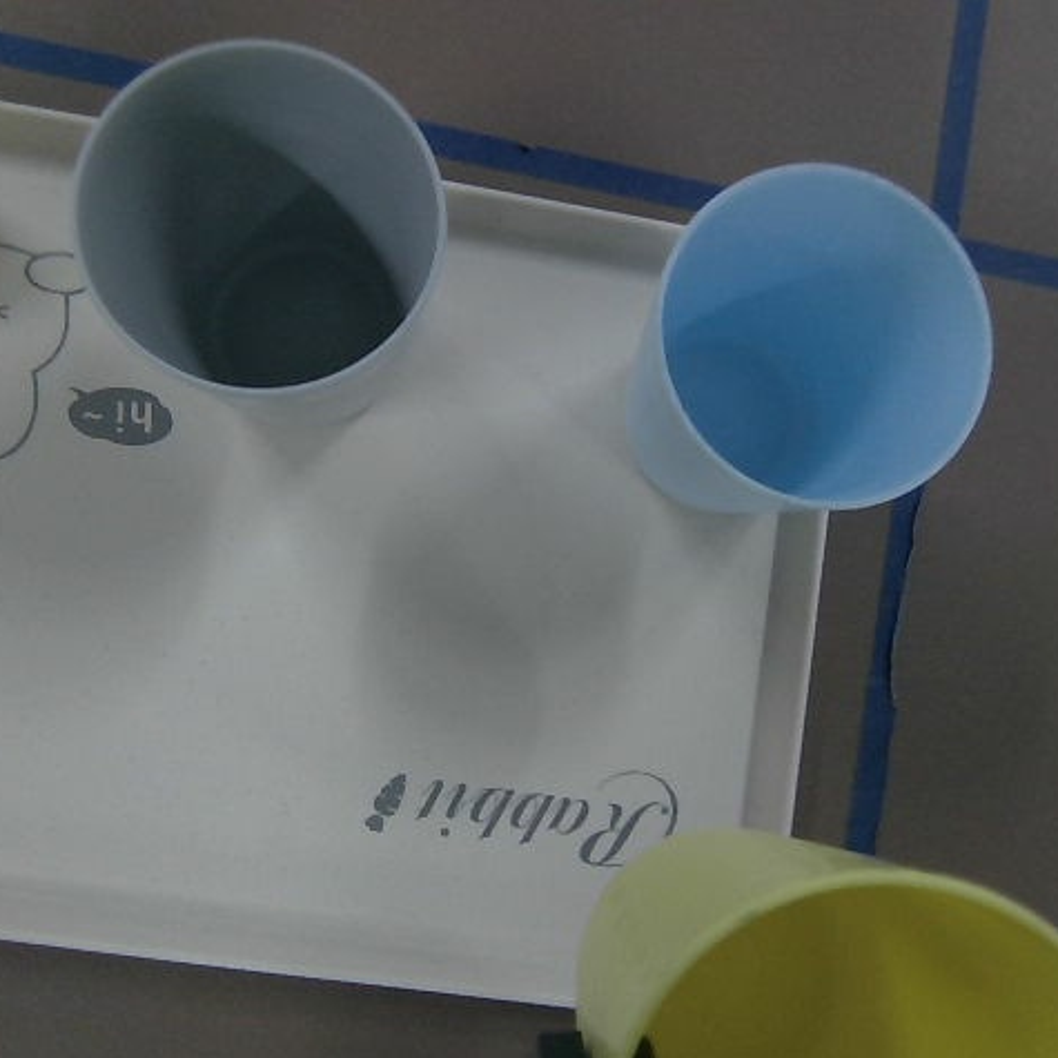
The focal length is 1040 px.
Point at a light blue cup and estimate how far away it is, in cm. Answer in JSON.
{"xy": [814, 375], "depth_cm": 29.1}
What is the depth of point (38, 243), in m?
0.293
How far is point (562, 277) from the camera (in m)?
0.308
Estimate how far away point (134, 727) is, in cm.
28.5
